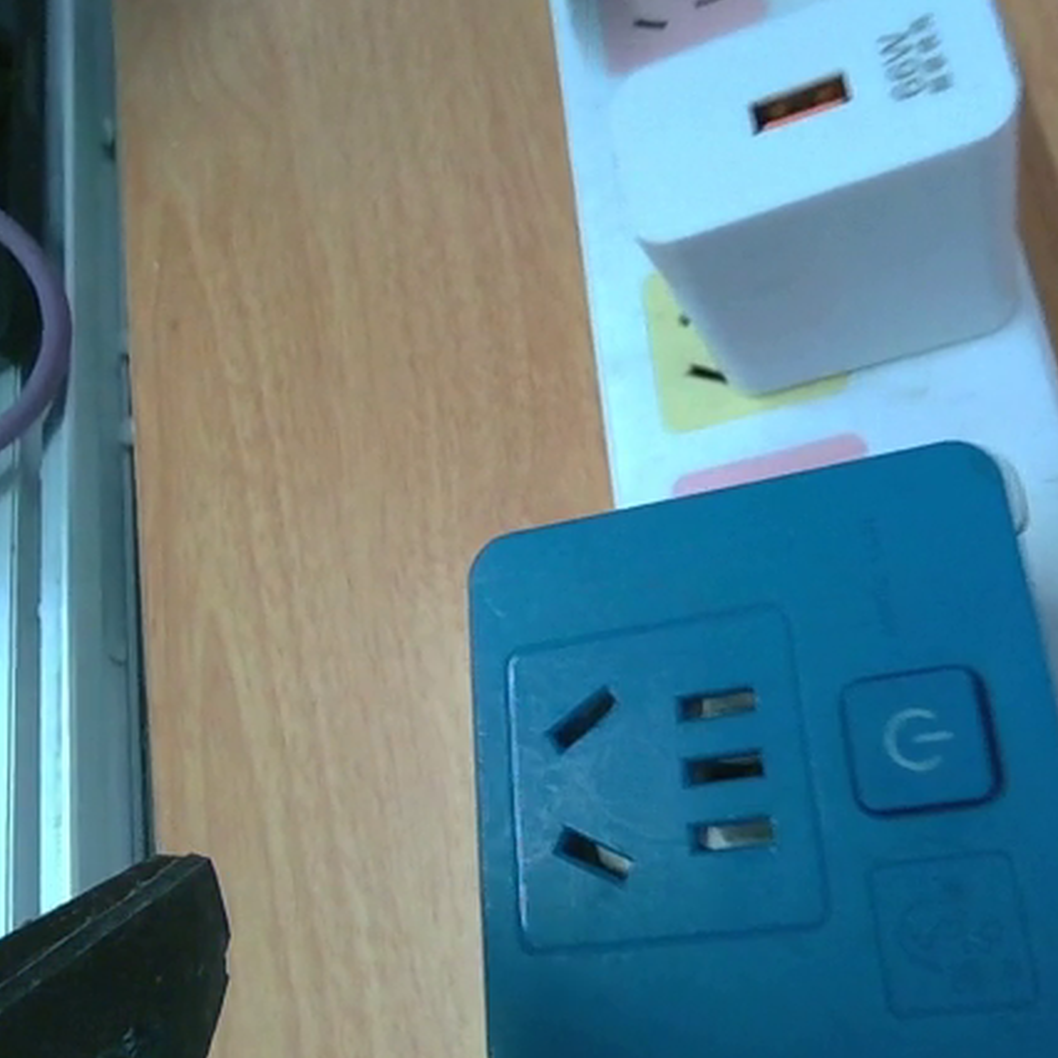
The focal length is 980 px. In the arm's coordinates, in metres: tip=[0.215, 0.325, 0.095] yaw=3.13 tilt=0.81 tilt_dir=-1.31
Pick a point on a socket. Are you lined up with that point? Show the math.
Socket: at (786, 865)
Going straight down, the gripper lands at: (667, 907)
Gap right in the picture ≈ 0.012 m
Gap up in the picture ≈ 0.004 m
Picture right, in the arm's axes = (cos(yaw), sin(yaw)) = (cos(3.13), sin(3.13)) = (-1.000, 0.012)
Picture up, in the arm's axes = (-sin(yaw), cos(yaw)) = (-0.012, -1.000)
Move = gap right × picture right + gap up × picture up = 0.012 × (-1.000, 0.012) + 0.004 × (-0.012, -1.000) = (-0.012, -0.004) m
Goal = tip + move = (0.215, 0.325) + (-0.012, -0.004) = (0.203, 0.321) m
Distance to move = √((-0.012)² + (-0.004)²) = 0.013 m
Lined up (within 0.02 m)? 0.013 < 0.02, so yes
